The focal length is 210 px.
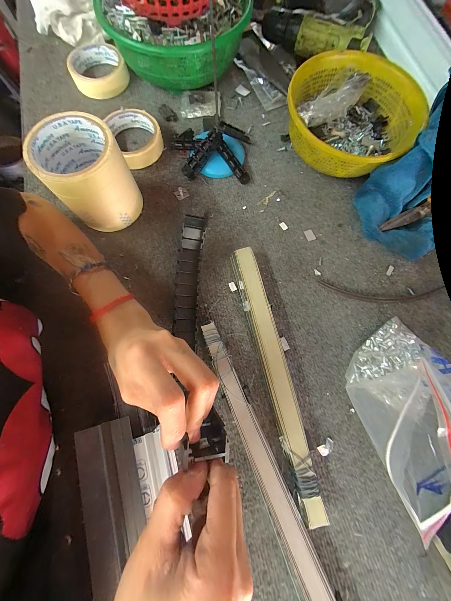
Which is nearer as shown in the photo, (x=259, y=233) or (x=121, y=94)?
(x=259, y=233)

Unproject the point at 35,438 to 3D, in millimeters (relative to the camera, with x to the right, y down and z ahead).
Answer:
(-167, 121, 185)

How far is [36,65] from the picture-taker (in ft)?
1.217

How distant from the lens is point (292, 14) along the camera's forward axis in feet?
1.170

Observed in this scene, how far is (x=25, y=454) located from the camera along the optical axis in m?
0.173

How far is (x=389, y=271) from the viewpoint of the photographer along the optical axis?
11.96 inches

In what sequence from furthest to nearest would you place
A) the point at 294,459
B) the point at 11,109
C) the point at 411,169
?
1. the point at 11,109
2. the point at 411,169
3. the point at 294,459

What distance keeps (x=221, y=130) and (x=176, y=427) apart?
367 mm

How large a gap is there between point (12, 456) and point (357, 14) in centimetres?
76.6

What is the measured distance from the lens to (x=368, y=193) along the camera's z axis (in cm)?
31.1

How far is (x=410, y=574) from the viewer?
0.224 metres

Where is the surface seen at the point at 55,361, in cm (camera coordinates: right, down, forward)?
(-20.7, 7.4, 25.6)

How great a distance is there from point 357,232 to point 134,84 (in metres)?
0.468

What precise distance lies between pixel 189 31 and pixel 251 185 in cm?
22.9

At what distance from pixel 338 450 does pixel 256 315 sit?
186 mm

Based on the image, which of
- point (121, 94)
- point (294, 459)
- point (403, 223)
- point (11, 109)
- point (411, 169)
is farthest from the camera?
point (11, 109)

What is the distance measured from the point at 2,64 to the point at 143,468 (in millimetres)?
1814

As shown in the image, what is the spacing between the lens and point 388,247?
310 millimetres

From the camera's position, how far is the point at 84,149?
26.8cm

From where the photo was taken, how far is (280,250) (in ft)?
1.011

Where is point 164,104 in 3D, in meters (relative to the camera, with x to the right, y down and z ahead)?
(-0.106, -0.339, 0.363)

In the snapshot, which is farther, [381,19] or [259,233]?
[381,19]

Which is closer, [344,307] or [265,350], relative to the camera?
[265,350]
